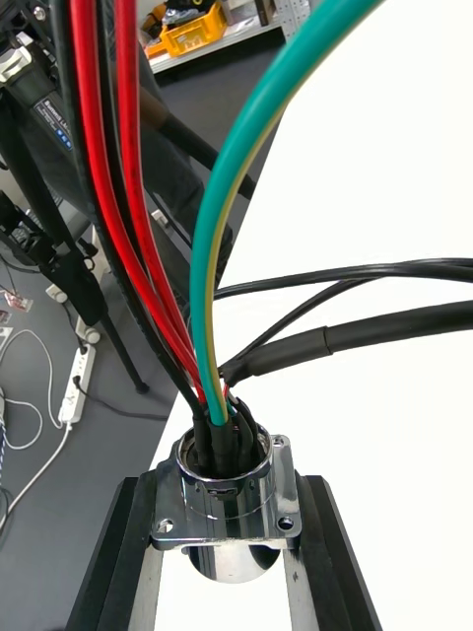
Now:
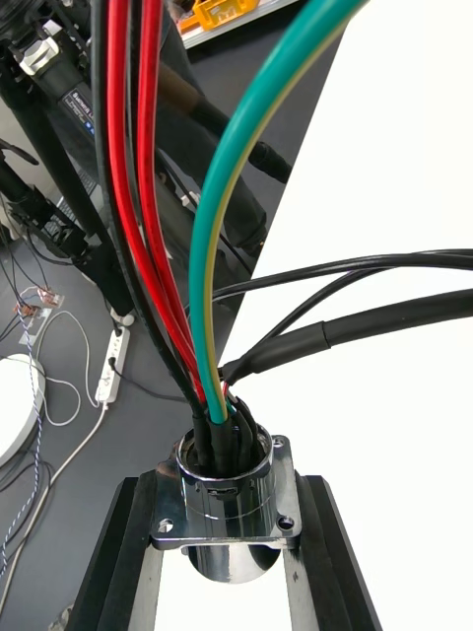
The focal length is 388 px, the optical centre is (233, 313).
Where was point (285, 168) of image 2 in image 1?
[251, 184]
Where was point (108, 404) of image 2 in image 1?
[72, 424]
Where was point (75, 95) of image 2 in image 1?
[47, 103]
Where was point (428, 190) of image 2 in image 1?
[386, 199]
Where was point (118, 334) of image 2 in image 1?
[83, 352]
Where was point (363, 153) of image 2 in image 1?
[325, 165]
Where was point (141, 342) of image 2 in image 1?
[107, 360]
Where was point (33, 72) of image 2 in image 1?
[4, 79]
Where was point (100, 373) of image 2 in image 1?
[63, 392]
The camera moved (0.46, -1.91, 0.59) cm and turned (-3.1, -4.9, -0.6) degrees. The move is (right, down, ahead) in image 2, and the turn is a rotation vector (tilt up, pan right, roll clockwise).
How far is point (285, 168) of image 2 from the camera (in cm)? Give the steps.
In image 1: (251, 184)
Lens distortion: small
With the camera's turn undone = (251, 184) rotated by (3.1, 4.9, 0.6) degrees = (287, 159)
Disparity in y = 159 - 168 = -9 px, too small to triangulate
Depth by eye: about 85.5 cm
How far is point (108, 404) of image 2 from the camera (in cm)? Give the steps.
In image 1: (72, 424)
Lens distortion: small
With the camera's turn undone = (72, 424) rotated by (3.1, 4.9, 0.6) degrees = (111, 397)
Disparity in y = 397 - 404 = -7 px, too small to triangulate
Depth by eye: about 125.8 cm
